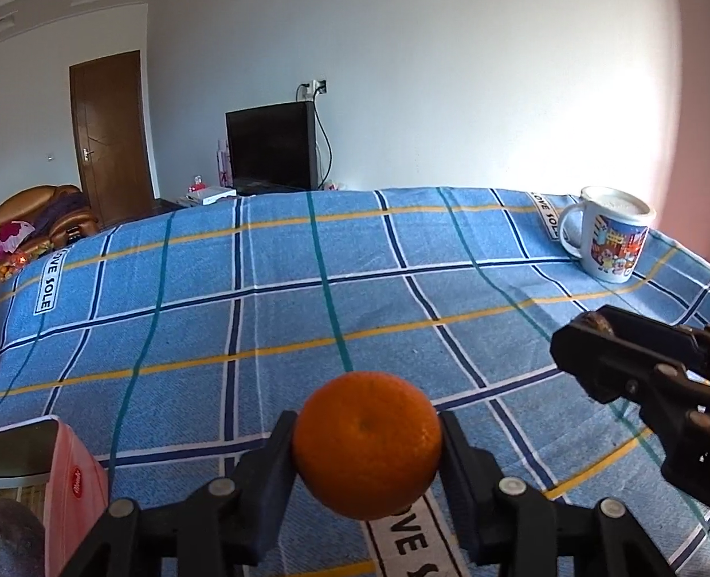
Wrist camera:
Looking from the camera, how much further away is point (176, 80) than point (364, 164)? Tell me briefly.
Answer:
Estimated 101.0 cm.
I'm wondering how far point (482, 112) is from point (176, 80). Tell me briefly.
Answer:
That's roughly 289.2 cm.
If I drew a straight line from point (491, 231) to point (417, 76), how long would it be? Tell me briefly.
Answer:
Straight line: 110.1 cm.
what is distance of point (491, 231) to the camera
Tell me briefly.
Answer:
Approximately 38.0 cm.
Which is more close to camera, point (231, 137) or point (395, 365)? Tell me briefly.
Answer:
Looks like point (395, 365).
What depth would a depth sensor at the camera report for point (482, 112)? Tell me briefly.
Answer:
Depth: 107.0 cm.
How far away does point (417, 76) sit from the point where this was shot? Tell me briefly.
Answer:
About 117.0 cm.
